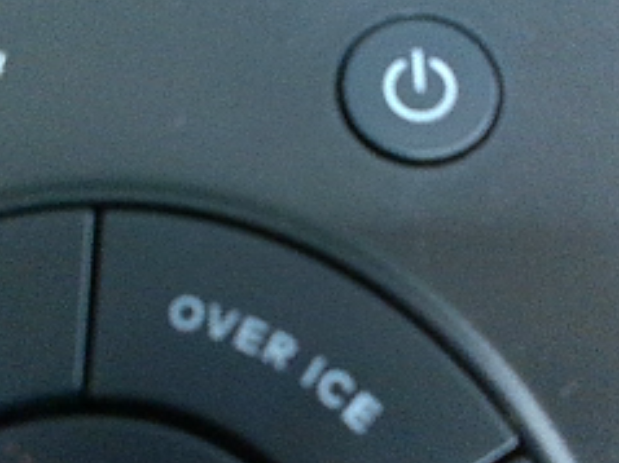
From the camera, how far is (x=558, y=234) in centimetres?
5.7

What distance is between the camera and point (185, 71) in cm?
6.0

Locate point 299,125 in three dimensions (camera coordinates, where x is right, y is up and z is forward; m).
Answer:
(-0.001, 0.008, 0.059)

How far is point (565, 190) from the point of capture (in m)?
0.058

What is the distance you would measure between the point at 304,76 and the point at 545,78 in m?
0.018

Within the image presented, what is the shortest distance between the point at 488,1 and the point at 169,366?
3.7cm

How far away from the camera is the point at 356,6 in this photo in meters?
0.061

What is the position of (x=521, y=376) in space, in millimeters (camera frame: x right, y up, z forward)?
(14, -10, 54)

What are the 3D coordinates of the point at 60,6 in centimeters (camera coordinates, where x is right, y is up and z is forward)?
(-1.9, 1.7, 6.1)

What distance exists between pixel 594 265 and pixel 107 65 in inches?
1.51

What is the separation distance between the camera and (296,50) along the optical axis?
60 mm

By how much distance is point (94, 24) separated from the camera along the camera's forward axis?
60 millimetres

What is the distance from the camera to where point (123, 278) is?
5.4cm

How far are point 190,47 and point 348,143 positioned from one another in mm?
14

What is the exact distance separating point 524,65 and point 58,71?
1.39 inches

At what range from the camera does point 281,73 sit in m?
0.060

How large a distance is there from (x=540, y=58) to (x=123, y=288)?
3.5cm

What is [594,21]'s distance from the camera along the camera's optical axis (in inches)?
2.42
